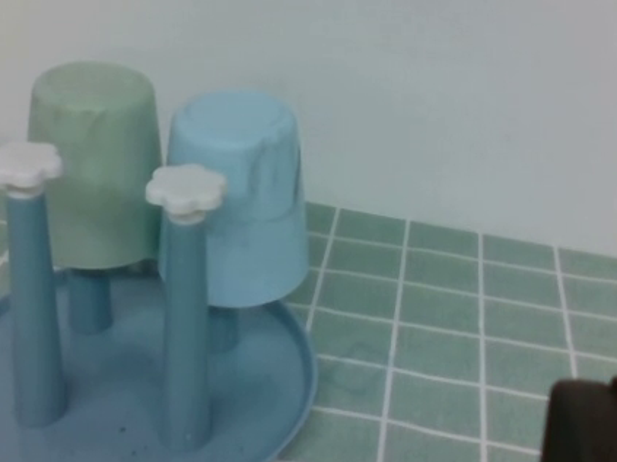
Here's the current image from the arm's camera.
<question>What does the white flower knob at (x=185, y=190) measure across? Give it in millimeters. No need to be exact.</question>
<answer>26 millimeters</answer>
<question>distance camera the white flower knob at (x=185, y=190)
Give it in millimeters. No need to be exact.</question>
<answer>299 millimeters</answer>
